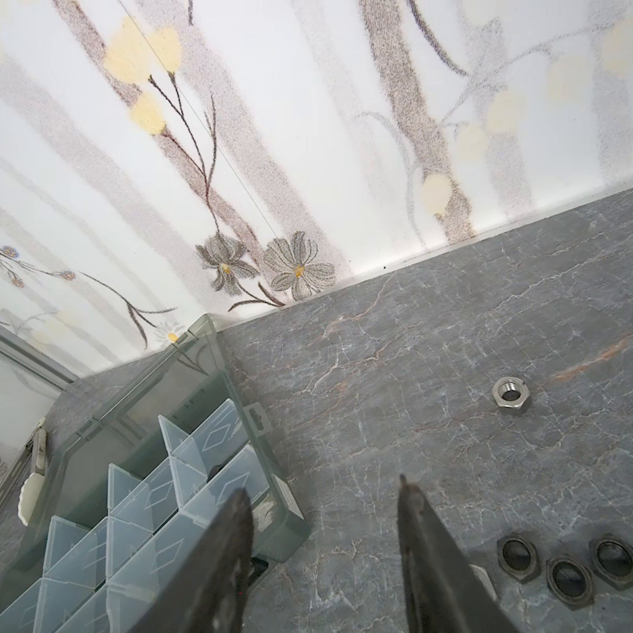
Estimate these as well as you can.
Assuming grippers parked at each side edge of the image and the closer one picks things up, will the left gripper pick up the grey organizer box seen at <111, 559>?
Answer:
yes
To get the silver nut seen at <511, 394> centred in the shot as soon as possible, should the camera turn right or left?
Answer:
right
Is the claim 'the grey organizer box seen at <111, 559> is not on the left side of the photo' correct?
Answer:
no
